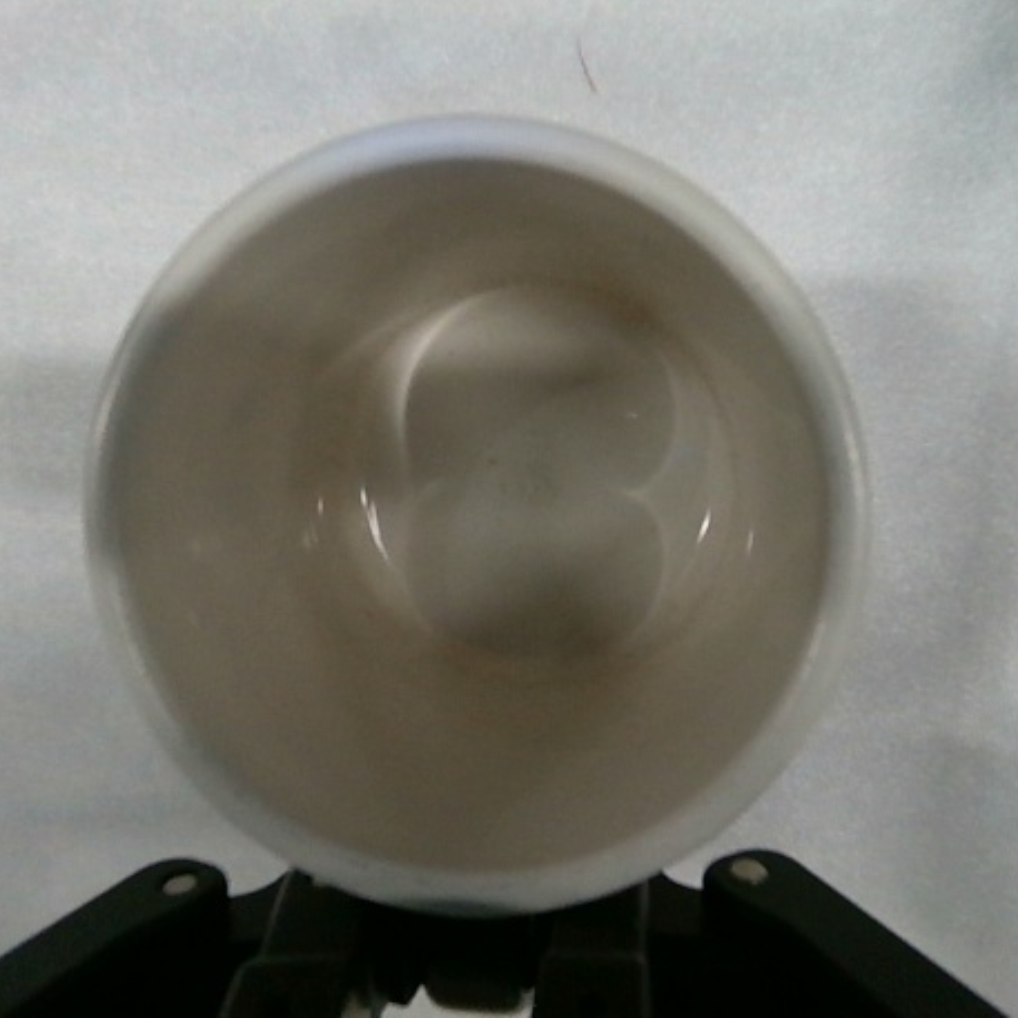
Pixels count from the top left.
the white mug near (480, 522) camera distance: 0.172 metres
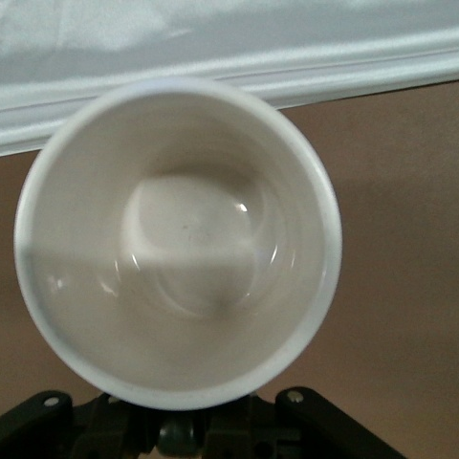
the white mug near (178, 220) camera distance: 0.187 metres
